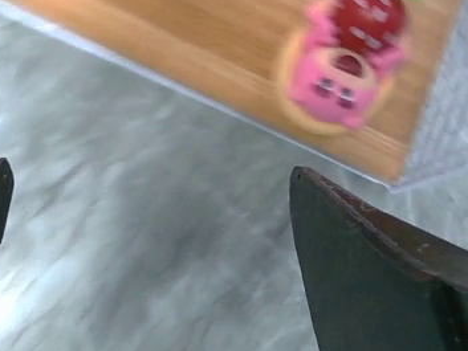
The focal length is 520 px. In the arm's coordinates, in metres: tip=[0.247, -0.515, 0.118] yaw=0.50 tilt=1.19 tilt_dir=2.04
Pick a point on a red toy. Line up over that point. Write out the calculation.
Red toy: at (370, 15)
Where the gripper would land: (141, 216)
Gap right in the image: about 0.089 m
Gap up in the image: about 0.075 m
Image right, in the arm's axes = (cos(yaw), sin(yaw)) = (cos(0.50), sin(0.50)) = (0.878, 0.479)
Image up, in the arm's axes = (-sin(yaw), cos(yaw)) = (-0.479, 0.878)
Move = gap right * image right + gap up * image up = 0.089 * (0.878, 0.479) + 0.075 * (-0.479, 0.878) = (0.042, 0.108) m
New position = tip + move = (0.247, -0.515) + (0.042, 0.108) = (0.289, -0.407) m
Distance to move = sqrt(0.042^2 + 0.108^2) = 0.116 m
Lined up before the move (within 0.02 m)? 0.116 >= 0.02, so no
